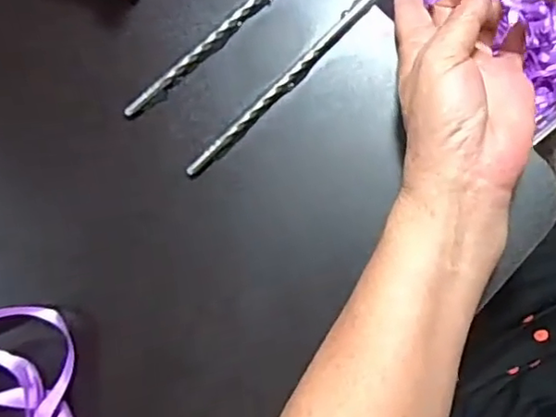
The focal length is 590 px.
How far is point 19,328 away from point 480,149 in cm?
26.0

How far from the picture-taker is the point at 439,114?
265mm

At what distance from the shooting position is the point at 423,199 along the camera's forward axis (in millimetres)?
276

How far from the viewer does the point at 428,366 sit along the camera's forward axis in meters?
0.28

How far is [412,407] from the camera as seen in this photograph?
0.27 meters

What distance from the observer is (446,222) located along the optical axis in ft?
0.89

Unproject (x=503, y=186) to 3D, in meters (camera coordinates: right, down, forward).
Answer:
(0.112, -0.010, 0.272)

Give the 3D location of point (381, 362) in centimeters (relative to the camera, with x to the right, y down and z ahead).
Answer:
(5.0, 6.9, 27.2)

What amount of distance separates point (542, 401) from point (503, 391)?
0.03 meters

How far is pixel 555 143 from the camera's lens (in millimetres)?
1025

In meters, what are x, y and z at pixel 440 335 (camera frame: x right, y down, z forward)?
(0.079, 0.060, 0.277)

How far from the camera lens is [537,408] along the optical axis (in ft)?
1.11

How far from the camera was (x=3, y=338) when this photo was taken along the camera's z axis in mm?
366

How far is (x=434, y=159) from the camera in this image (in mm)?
270
